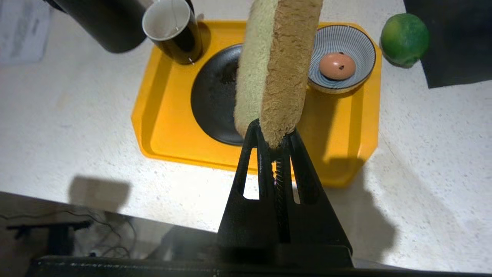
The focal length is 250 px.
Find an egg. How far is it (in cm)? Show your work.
Position in the image: (337, 64)
Endpoints: (319, 66), (355, 66)
Size in the image = 355 - 319 = 36 px
True size: about 5.8 cm
Distance = focal length * true size / size in the image = 250 * 5.8 / 36 = 40.3 cm
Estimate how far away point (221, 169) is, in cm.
42.7
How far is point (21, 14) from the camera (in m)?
0.661
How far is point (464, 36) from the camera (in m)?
0.429
